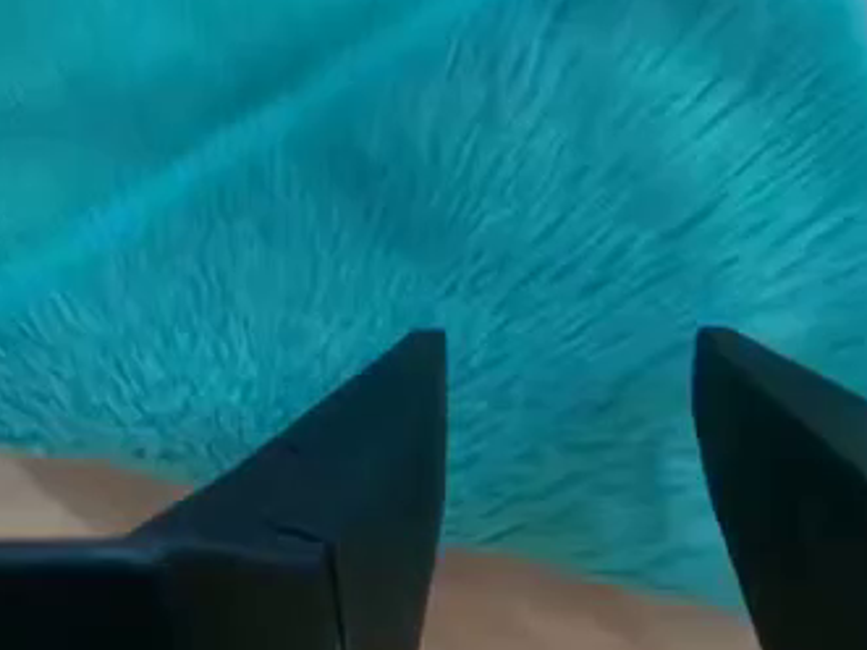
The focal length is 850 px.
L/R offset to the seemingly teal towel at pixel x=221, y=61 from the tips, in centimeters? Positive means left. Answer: 5
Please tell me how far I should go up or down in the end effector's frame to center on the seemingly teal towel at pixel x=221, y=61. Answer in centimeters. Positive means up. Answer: 3
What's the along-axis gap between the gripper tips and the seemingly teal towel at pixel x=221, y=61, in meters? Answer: 0.03
